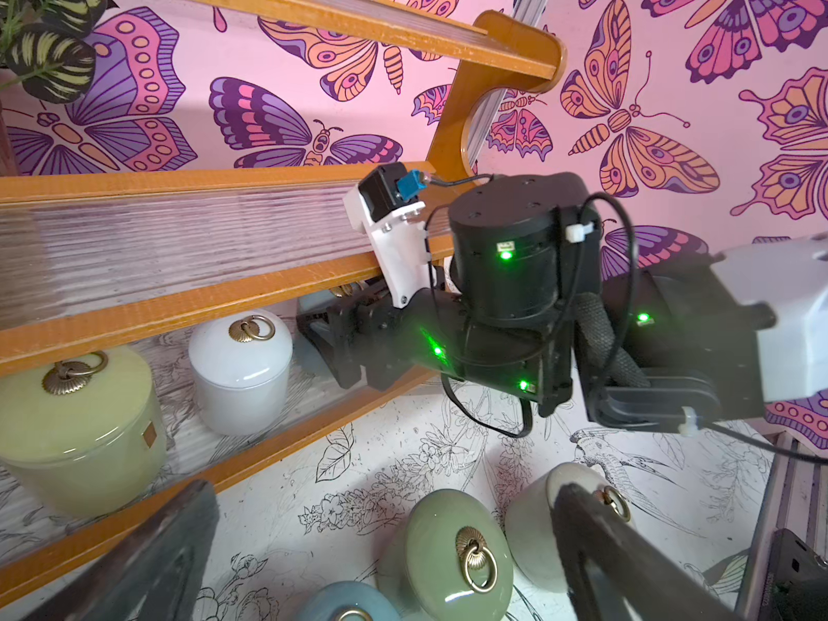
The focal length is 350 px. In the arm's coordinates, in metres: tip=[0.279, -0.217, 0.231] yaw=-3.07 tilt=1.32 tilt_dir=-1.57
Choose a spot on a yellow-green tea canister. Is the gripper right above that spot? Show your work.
Yellow-green tea canister: at (69, 426)
Going straight down, the gripper lands at: (315, 610)
Error right in the image ≈ -0.147 m
Error up in the image ≈ 0.062 m
Image right, in the arm's axes = (cos(yaw), sin(yaw)) = (cos(-3.07), sin(-3.07)) = (-0.997, -0.072)
Image up, in the arm's axes = (-sin(yaw), cos(yaw)) = (0.072, -0.997)
Move = error right * image right + error up * image up = -0.147 * (-0.997, -0.072) + 0.062 * (0.072, -0.997) = (0.151, -0.051) m
New position = tip + move = (0.279, -0.217) + (0.151, -0.051) = (0.430, -0.268) m
Length of the move = sqrt(0.151^2 + (-0.051)^2) = 0.159 m
Lined up (within 0.02 m)? 0.159 >= 0.02, so no
